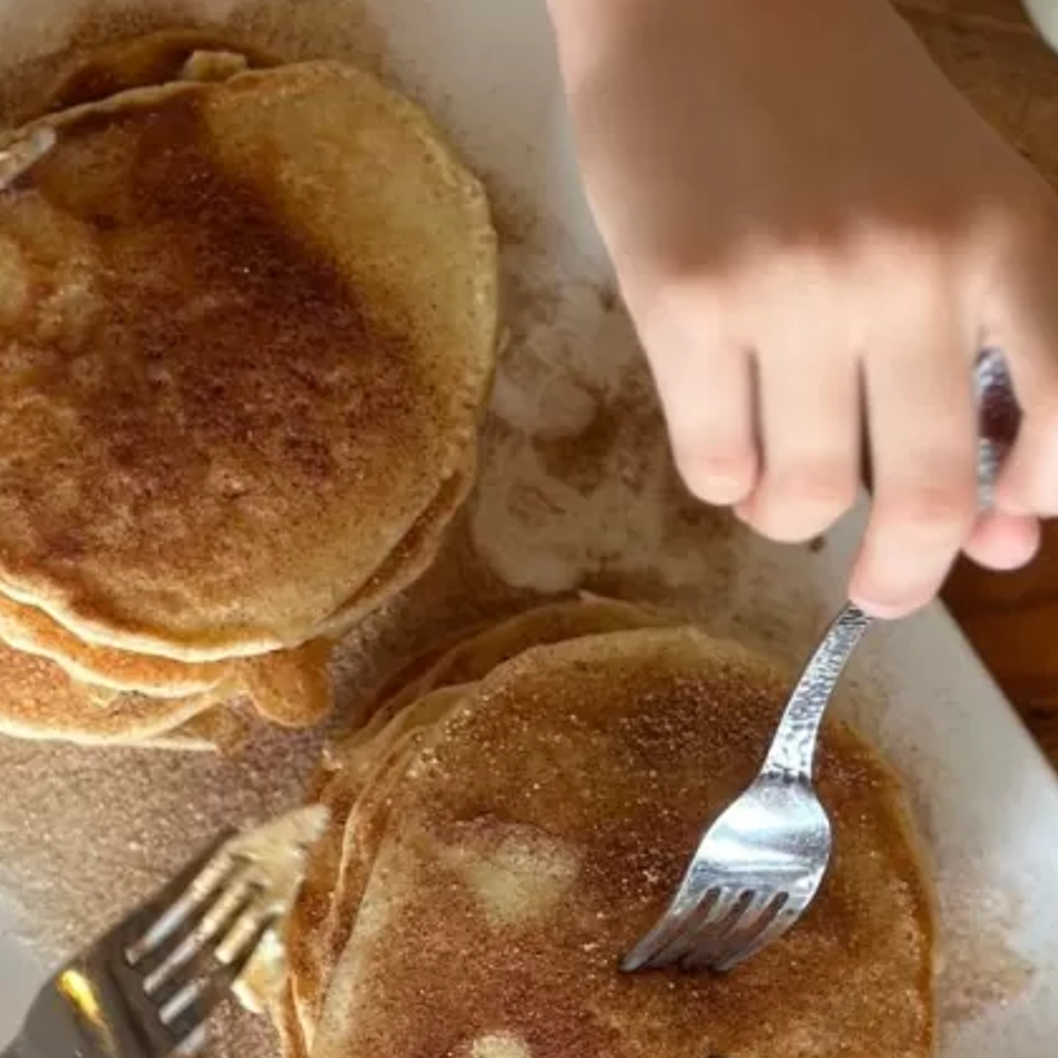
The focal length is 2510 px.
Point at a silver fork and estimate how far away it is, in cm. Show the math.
Pixel: (782, 797)
Edges: (688, 968), (1003, 358)
Apparent size = √((1003 − 688)² + (968 − 358)²) = 687 px
Actual size ≈ 13.9 cm
Depth = focal length × actual size / apparent size = 2510 × 13.9 / 687 = 50.8 cm
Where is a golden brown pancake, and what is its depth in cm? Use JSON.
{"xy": [535, 993], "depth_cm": 51.0}
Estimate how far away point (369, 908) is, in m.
0.51
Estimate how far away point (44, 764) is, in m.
0.53
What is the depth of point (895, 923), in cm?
53.2
